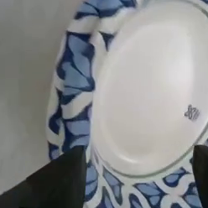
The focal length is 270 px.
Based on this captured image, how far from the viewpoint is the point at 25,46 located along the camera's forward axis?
0.168m

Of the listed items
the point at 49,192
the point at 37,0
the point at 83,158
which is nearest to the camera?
the point at 49,192

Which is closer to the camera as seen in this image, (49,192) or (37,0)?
(49,192)

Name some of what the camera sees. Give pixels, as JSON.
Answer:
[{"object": "patterned bowl", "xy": [167, 84]}]

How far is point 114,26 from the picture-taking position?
0.360 ft

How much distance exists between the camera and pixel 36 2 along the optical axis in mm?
164

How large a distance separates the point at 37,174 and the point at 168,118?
0.420 feet

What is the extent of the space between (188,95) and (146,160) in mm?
56

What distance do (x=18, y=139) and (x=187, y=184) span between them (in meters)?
0.117

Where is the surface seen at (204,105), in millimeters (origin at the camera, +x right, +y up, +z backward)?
(74, -2, -197)

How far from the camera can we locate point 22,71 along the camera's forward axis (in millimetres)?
171

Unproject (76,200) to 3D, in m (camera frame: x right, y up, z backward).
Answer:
(-0.009, -0.031, -0.088)

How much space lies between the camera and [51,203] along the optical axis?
6.6cm

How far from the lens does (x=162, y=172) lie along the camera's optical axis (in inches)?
7.07

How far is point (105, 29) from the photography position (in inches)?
4.28

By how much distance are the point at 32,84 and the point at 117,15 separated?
0.088 meters

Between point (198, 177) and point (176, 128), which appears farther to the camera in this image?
point (176, 128)

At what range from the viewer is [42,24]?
17.0 cm
